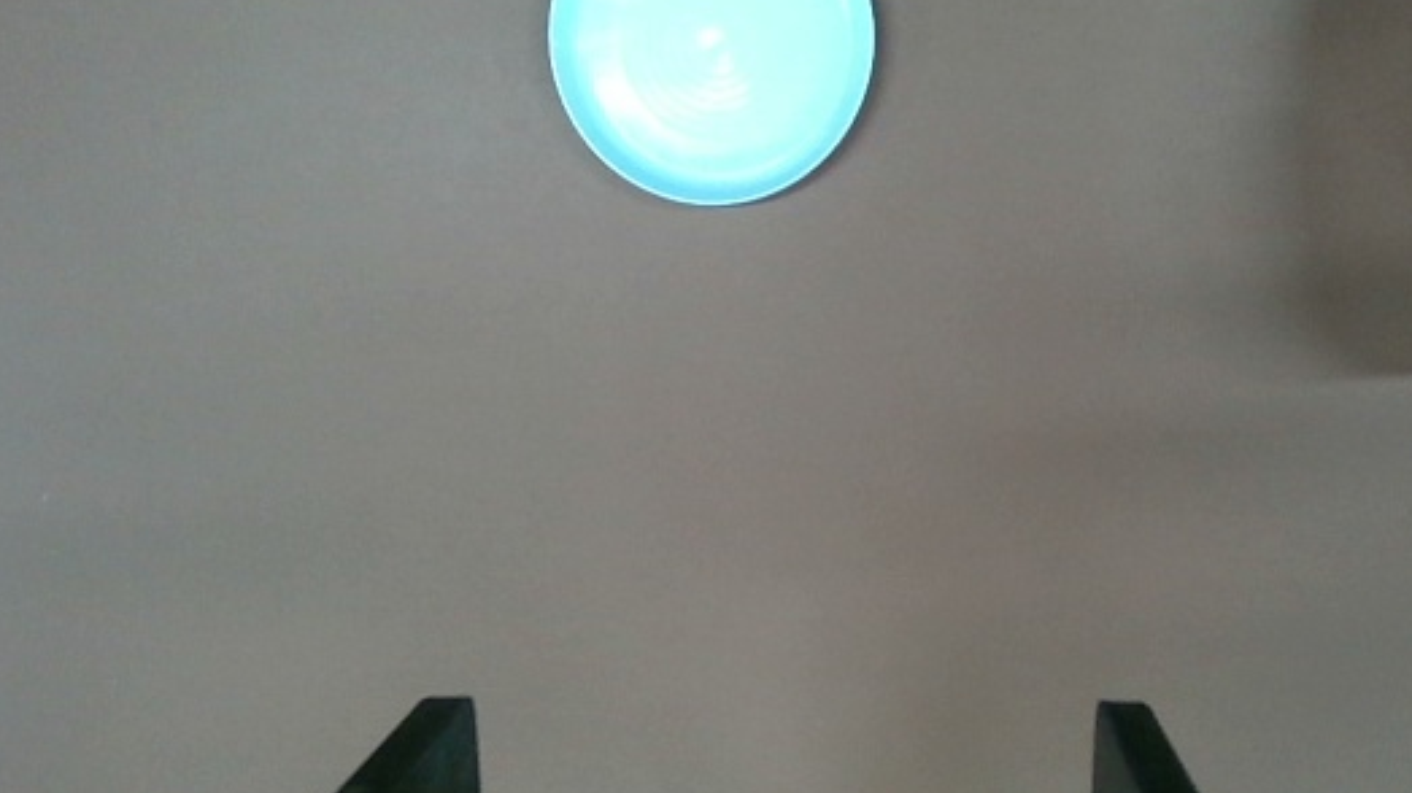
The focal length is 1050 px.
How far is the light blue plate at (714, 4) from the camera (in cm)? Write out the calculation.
True size ≈ 18.4 cm
Opposite edges: (549, 35), (873, 35)
Size in pixels = 873 - 549 = 324 px
Depth = focal length * true size / size in pixels = 1050 * 18.4 / 324 = 59.6 cm
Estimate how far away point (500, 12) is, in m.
0.608
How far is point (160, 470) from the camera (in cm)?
66.9
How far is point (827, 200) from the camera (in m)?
0.622
